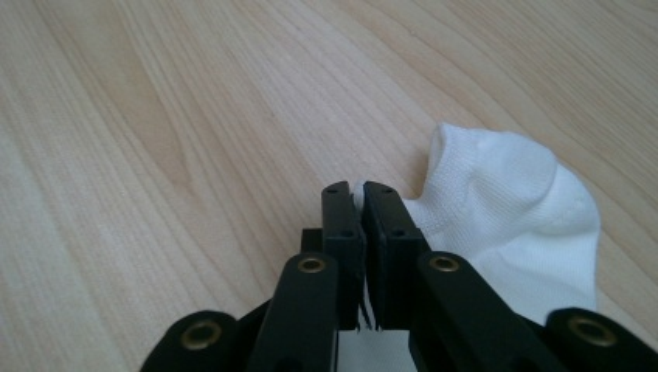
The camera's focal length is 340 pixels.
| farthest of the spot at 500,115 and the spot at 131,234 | The spot at 500,115. |
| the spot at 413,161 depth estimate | 125 millimeters. |
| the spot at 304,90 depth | 131 millimeters. |
